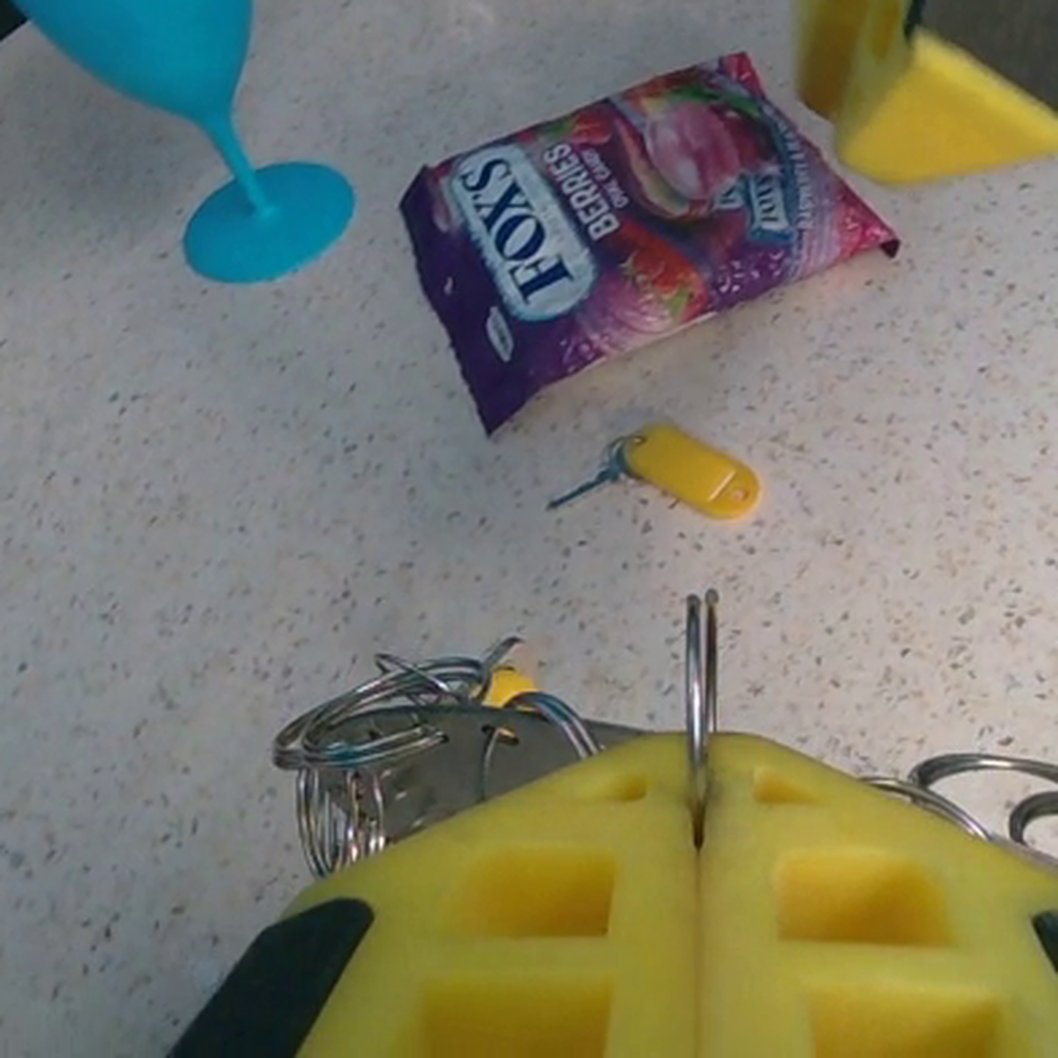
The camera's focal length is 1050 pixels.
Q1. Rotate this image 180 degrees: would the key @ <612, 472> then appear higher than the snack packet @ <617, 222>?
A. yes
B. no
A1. A

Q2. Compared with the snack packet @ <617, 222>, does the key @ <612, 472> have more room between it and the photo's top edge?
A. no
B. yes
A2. B

